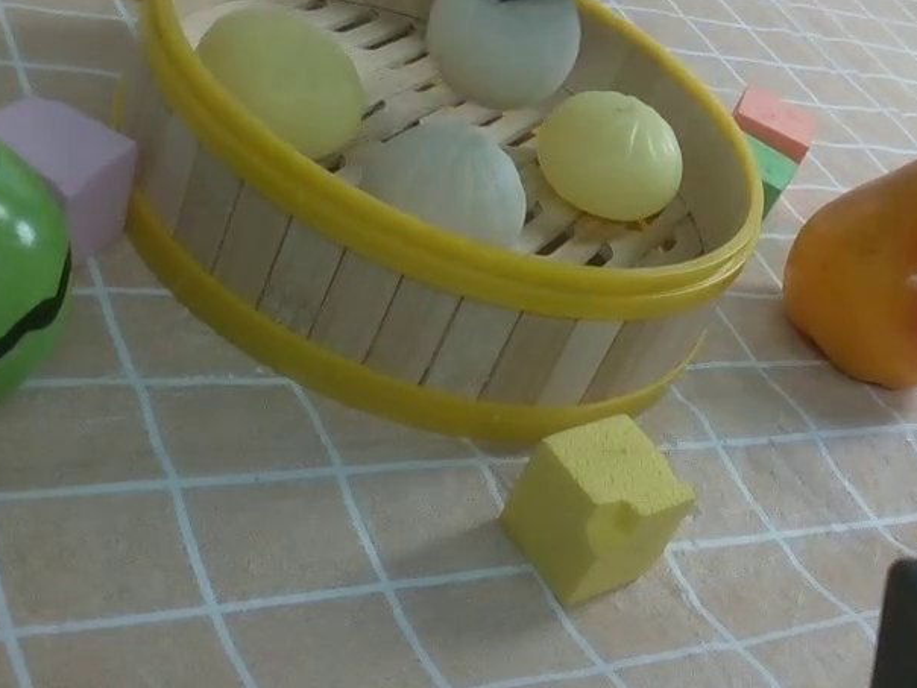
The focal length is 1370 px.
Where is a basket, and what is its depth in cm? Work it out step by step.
Pixel: (486, 342)
Edge pixels: (141, 43), (707, 319)
Size in pixels = √((707 - 141)² + (319 - 43)²) = 630 px
Physical size ≈ 19.5 cm
Distance = focal length · physical size / size in pixels = 1370 · 19.5 / 630 = 42.4 cm
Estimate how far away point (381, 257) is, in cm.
38.3
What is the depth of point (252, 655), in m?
0.325
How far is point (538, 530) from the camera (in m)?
0.384
